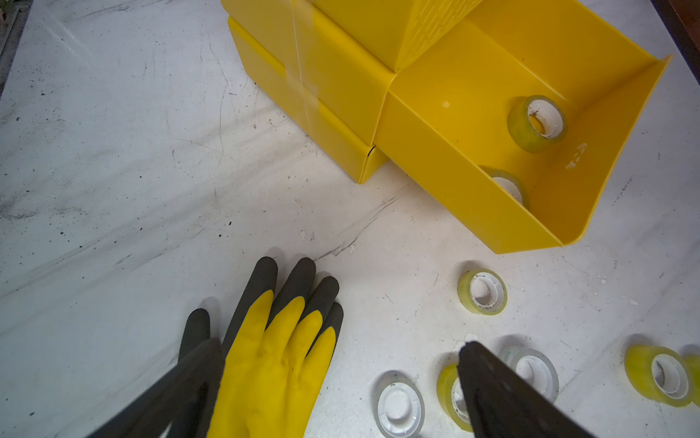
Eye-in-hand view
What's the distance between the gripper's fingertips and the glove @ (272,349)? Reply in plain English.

The glove @ (272,349) sits 0.144 meters from the gripper's fingertips.

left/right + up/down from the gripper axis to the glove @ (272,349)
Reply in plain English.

The sideways and vertical offset from the gripper's axis to the glove @ (272,349) is 0.061 meters to the left and 0.104 meters down.

